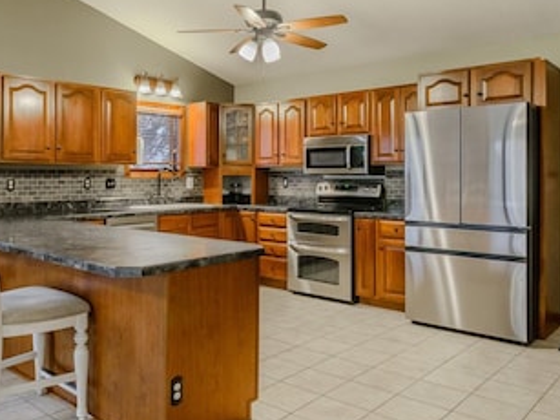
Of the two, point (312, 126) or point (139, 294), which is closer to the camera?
point (139, 294)

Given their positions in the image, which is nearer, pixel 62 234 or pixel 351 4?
pixel 62 234

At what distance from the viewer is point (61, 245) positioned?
2.49 m

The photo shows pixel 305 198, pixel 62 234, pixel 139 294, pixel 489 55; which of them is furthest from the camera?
pixel 305 198

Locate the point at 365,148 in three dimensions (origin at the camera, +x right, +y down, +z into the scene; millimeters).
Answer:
(804, -610, 5491)

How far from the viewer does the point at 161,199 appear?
20.0 feet

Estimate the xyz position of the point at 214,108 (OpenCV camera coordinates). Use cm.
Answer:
(-80, -120, 630)

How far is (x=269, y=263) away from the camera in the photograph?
600 centimetres

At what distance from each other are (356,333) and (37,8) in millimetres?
3997

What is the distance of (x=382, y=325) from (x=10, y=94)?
363cm

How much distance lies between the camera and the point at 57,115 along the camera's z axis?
4.57 metres

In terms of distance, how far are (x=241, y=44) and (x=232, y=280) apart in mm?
1992

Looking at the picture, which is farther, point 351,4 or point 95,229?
point 351,4

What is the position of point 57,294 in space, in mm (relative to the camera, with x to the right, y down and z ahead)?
(-1094, 413, 2542)

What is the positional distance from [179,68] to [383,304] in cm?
341

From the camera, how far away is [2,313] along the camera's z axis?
2237 millimetres

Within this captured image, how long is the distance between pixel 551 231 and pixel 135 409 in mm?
3594

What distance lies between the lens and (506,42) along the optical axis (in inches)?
196

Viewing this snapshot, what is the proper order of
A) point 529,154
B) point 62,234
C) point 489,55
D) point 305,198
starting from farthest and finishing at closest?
point 305,198 > point 489,55 > point 529,154 > point 62,234

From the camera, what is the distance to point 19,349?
10.5 feet

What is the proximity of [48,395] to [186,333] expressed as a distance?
1149mm

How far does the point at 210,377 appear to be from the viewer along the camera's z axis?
2467 mm

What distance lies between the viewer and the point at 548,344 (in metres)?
4.33
